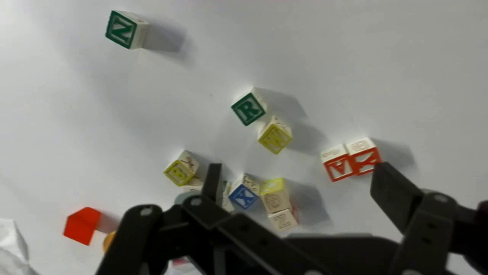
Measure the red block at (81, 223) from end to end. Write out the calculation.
Physical size: about 4.1 cm
Endpoints: (68, 217), (95, 229)
Size in pixels = sqrt((95 - 68)^2 + (229 - 217)^2) = 30 px
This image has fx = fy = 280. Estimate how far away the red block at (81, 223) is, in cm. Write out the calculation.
Depth = focal length * physical size / size in pixels = 280 * 4.1 / 30 = 38.3 cm
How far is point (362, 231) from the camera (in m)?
0.41
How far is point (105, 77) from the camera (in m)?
0.35
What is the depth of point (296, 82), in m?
0.33
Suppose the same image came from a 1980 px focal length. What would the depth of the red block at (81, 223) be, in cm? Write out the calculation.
Depth = focal length * physical size / size in pixels = 1980 * 4.1 / 30 = 270.6 cm
